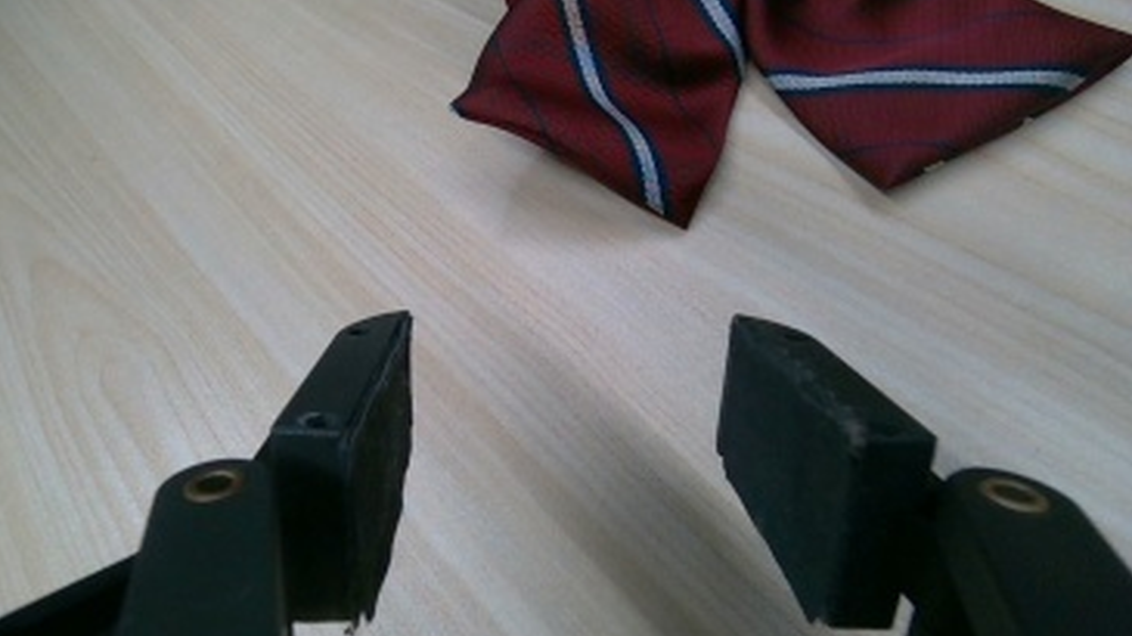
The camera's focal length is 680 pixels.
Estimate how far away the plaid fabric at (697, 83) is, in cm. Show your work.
True size ≈ 13.3 cm
Endpoints: (469, 83), (1087, 83)
Size in pixels = 1087 - 469 = 618 px
Distance = focal length × true size / size in pixels = 680 × 13.3 / 618 = 14.6 cm
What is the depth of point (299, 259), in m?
0.181
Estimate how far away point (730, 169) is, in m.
0.160
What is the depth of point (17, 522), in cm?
16.7
